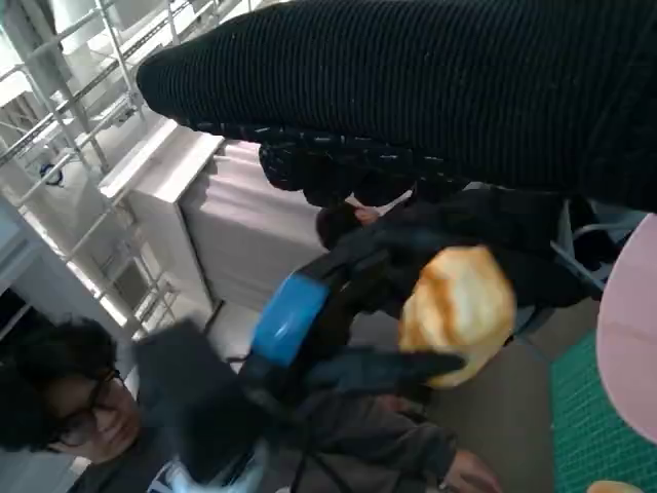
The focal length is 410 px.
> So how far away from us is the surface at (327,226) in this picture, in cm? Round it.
149 centimeters.
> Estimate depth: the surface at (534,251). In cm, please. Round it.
111 centimeters.
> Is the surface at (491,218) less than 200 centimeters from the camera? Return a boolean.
True
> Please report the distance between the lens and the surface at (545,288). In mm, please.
1052 millimeters.
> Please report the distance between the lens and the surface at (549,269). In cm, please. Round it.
106 centimeters.
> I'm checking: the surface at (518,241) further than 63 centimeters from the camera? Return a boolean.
True
